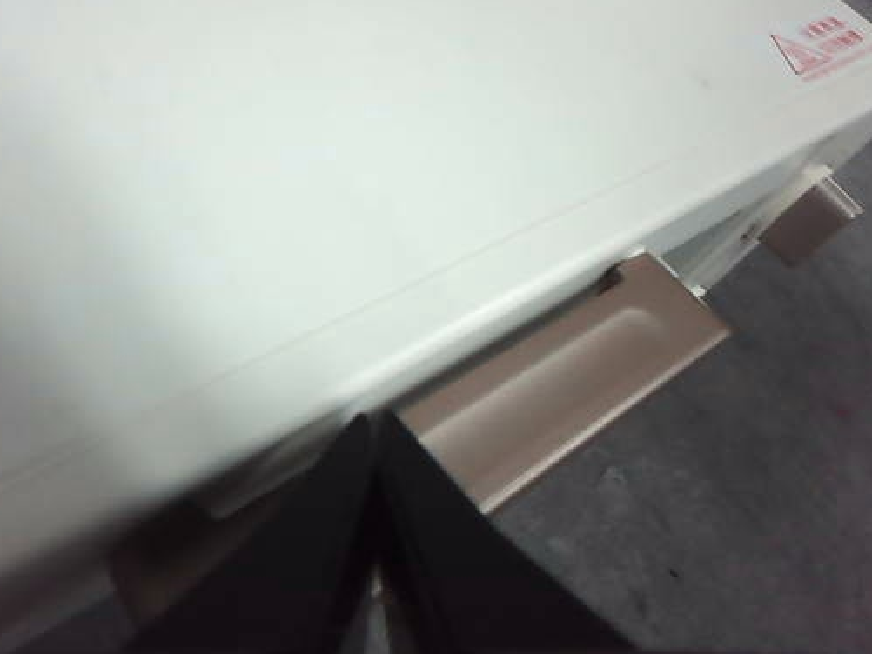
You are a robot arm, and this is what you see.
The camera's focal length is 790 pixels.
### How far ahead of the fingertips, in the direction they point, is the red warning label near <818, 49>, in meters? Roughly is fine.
~0.14 m.

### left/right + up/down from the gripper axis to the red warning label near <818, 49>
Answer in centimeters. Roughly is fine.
Right 13 cm, up 4 cm.

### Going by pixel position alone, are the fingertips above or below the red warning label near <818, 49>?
Below.

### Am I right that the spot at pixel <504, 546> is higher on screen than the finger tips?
No.

